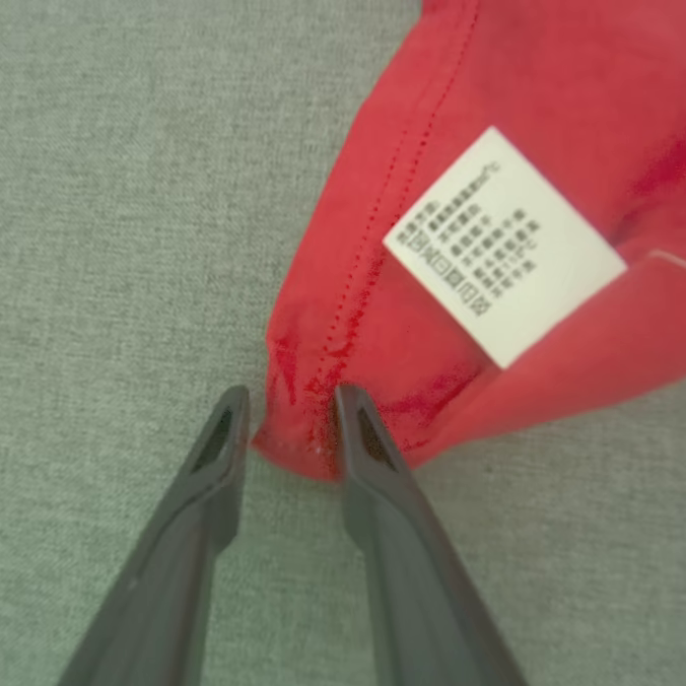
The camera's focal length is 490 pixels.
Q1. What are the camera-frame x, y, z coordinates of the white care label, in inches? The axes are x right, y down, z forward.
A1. (1.5, -1.0, 3.6)

